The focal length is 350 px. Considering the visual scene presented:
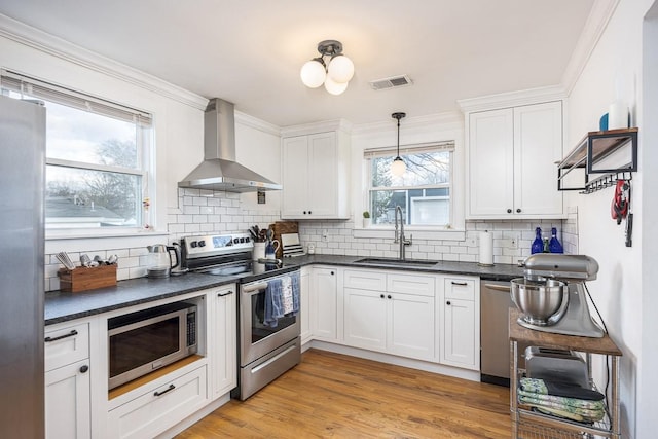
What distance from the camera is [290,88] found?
2.90 metres

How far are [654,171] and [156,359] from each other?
2.58 meters

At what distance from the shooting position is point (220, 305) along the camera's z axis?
97.0 inches

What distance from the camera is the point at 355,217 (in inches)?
162

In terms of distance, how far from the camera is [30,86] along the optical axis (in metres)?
2.07

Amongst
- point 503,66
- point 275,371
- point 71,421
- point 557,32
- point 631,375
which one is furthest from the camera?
point 275,371

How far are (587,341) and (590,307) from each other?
2.58 feet

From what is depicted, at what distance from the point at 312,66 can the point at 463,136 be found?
2112 mm

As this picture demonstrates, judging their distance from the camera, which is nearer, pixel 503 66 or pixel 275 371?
pixel 503 66

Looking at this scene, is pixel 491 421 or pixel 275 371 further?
pixel 275 371

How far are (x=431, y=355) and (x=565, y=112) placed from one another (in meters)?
2.32

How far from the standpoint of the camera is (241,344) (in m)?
2.60

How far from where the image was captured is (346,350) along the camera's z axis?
3.53 m

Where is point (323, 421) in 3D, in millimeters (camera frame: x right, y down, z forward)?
(-38, 1365, 2367)

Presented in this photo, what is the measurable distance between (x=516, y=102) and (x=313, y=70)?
1980 mm

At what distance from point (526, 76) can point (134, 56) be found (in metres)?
2.82

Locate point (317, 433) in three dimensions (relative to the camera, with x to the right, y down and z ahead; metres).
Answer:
(-0.08, 1.37, 2.23)

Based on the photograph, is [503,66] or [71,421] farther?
[503,66]

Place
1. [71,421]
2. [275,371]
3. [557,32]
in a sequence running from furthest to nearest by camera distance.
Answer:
1. [275,371]
2. [557,32]
3. [71,421]

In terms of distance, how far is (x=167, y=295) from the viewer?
81.2 inches

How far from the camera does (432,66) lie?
2479 mm

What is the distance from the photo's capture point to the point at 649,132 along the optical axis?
1.28 meters

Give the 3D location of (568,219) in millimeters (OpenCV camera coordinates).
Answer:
(1968, 0, 2877)
